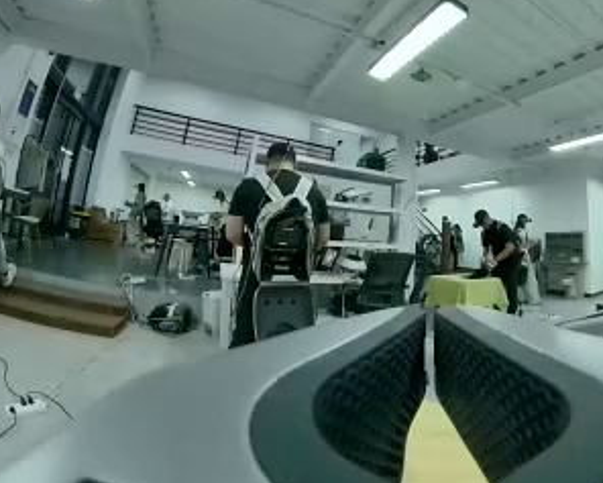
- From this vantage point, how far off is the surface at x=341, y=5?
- 210 cm, roughly.
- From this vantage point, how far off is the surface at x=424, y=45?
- 186 cm, roughly.
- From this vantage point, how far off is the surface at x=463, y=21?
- 188 cm, roughly.
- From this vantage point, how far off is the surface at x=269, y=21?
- 253 cm, roughly.
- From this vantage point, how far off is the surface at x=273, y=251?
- 167 cm, roughly.
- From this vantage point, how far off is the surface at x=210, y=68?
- 355 cm, roughly.
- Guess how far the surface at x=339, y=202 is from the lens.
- It's roughly 341 cm from the lens.
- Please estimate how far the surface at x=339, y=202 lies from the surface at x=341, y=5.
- The distance is about 201 cm.
